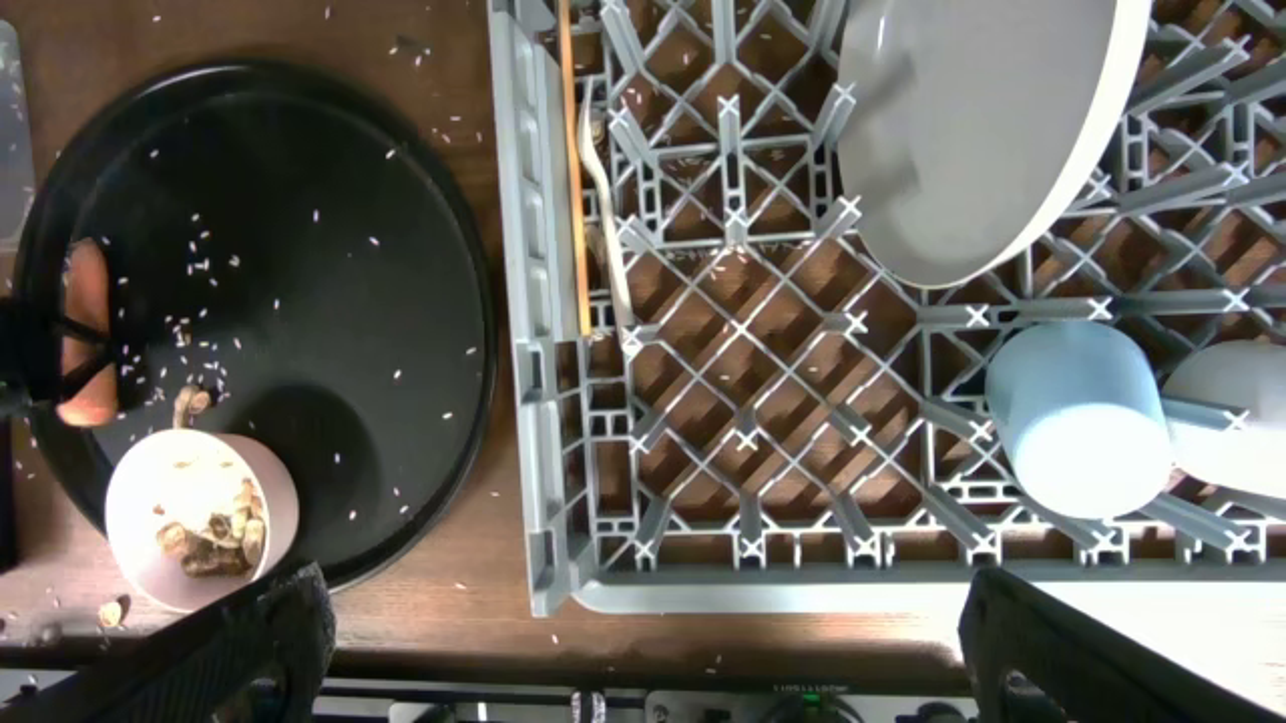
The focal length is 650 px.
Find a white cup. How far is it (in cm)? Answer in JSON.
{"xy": [1074, 398], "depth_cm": 28.3}
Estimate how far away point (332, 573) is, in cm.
45.1
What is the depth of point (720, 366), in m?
0.404
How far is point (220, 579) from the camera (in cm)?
44.8
